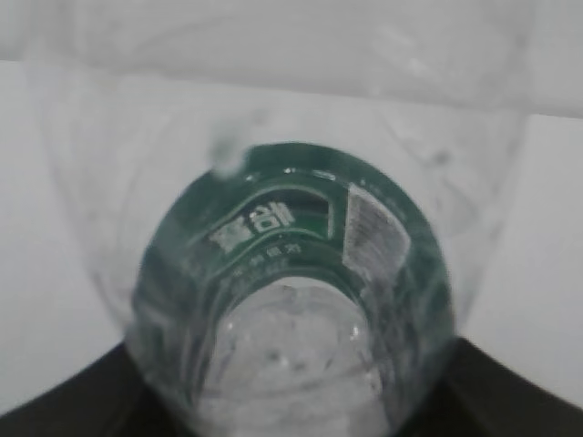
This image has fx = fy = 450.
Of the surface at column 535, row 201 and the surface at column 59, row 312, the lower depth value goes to the surface at column 59, row 312.
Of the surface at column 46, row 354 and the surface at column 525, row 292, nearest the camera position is the surface at column 46, row 354.
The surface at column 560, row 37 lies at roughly 32.8 cm from the camera.
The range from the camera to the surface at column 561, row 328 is 18.3 cm.
